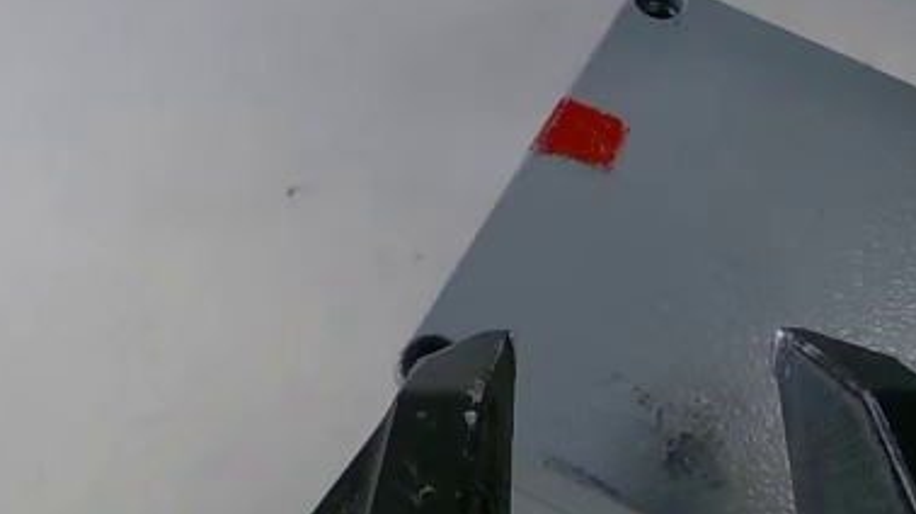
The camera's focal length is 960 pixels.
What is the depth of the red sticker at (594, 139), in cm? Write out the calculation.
True size ≈ 1.1 cm
Endpoints: (546, 123), (622, 148)
Size in the image = √((622 − 546)² + (148 − 123)²) = 80 px
Depth = focal length × true size / size in the image = 960 × 1.1 / 80 = 13.2 cm
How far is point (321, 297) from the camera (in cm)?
18.1
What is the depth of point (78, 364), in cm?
17.2
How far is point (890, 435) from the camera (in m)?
0.071
